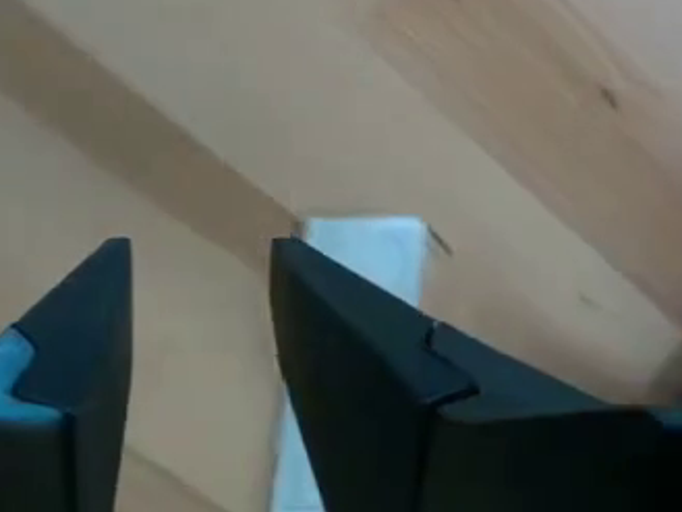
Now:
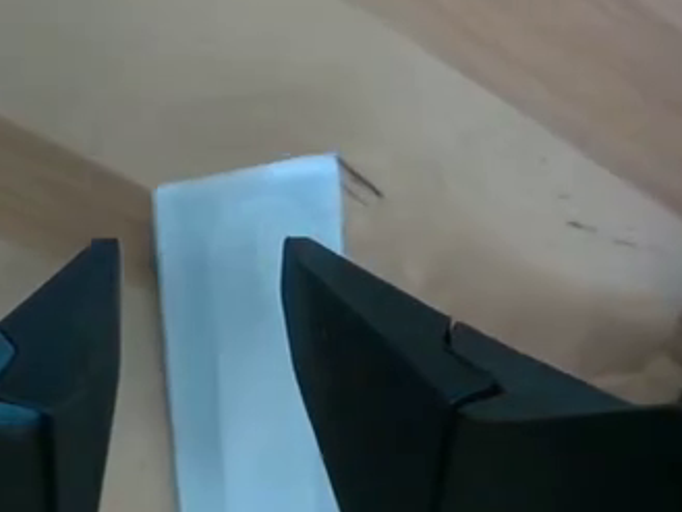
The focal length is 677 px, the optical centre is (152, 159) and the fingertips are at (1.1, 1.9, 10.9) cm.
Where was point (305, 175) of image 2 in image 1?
[400, 228]
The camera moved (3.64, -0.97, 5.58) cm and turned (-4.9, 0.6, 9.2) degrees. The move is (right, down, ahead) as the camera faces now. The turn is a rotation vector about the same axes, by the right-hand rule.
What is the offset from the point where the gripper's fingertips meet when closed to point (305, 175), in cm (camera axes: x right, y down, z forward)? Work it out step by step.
Same point in image 1: (400, 228)
Lens distortion: small
With the camera's turn undone = (400, 228) rotated by (4.9, -0.6, -9.2) degrees = (395, 130)
Shift in x = 395 - 305 = 90 px
Pixels from centre = 395 - 152 = 243 px
Depth = (focal length · move right - pixels from centre · move ahead) / shift = (677 · 3.64 - 243 · 5.58) / 90 = (2464.28 - 1355.94) / 90 = 1108.34 / 90 = 12.3 cm
Right of the camera = (x - centre x) · depth / focal length = (305 - 152) · 12.3 / 677 = 2.8 cm
Down from the camera = (y - centre y) · depth / focal length = (175 - 159) · 12.3 / 677 = 0.3 cm
Offset = (right, down, depth) - fingertips = (2.8, 0.3, 12.3) - (1.1, 1.9, 10.9) = (1.7, -1.6, 1.4) cm
Between the fingers? no
